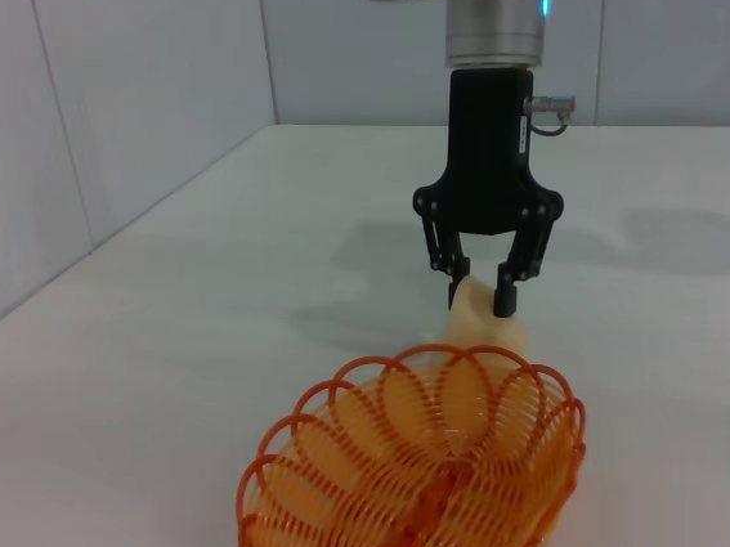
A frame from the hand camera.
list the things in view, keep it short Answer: Robot gripper, woven basket, pale cream object, white surface, pale walls
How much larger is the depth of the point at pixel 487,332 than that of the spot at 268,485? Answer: 12.3 centimeters, approximately.
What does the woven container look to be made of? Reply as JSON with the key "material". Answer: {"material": "plastic"}
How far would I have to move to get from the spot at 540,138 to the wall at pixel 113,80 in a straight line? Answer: Roughly 46.5 centimeters.
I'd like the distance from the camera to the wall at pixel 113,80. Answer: The depth is 66.2 centimeters.
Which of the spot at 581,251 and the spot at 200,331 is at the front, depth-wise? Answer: The spot at 200,331 is nearer.
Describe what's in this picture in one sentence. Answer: A black two-fingered robot gripper is reaching down to a pale cream object just behind an orange woven basket with a looped rim, on a white surface with pale walls around it.
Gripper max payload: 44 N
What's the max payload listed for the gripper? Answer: 44 N
